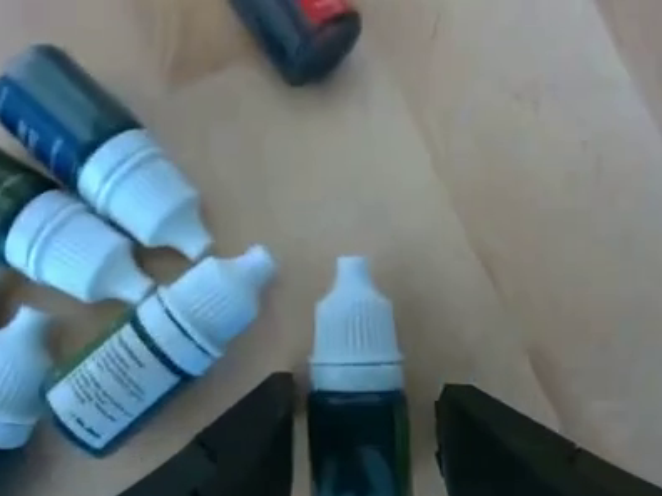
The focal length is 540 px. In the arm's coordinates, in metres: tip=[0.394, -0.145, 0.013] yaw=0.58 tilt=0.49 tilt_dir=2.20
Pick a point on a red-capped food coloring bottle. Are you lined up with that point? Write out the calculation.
Red-capped food coloring bottle: at (305, 30)
Spot straight below the gripper: (372, 400)
Error right in the image ≈ -0.012 m
Error up in the image ≈ 0.069 m
Image right, in the arm's axes = (cos(yaw), sin(yaw)) = (cos(0.58), sin(0.58)) = (0.836, 0.548)
Image up, in the arm's axes = (-sin(yaw), cos(yaw)) = (-0.548, 0.836)
Move = error right · image right + error up · image up = -0.012 · (0.836, 0.548) + 0.069 · (-0.548, 0.836) = (-0.048, 0.051) m
Target = tip + move = (0.394, -0.145) + (-0.048, 0.051) = (0.346, -0.094) m
Distance to move = √((-0.048)² + 0.051²) = 0.070 m
Lined up (within 0.02 m)? 0.070 ≥ 0.02, so no
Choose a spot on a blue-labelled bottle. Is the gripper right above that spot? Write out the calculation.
Blue-labelled bottle: at (74, 126)
Spot straight below the gripper: (372, 400)
Error right in the image ≈ -0.054 m
Error up in the image ≈ 0.050 m
Image right, in the arm's axes = (cos(yaw), sin(yaw)) = (cos(0.58), sin(0.58)) = (0.836, 0.548)
Image up, in the arm's axes = (-sin(yaw), cos(yaw)) = (-0.548, 0.836)
Move = error right · image right + error up · image up = -0.054 · (0.836, 0.548) + 0.050 · (-0.548, 0.836) = (-0.073, 0.012) m
Target = tip + move = (0.394, -0.145) + (-0.073, 0.012) = (0.321, -0.133) m
Distance to move = √((-0.073)² + 0.012²) = 0.074 m
Lined up (within 0.02 m)? 0.074 ≥ 0.02, so no
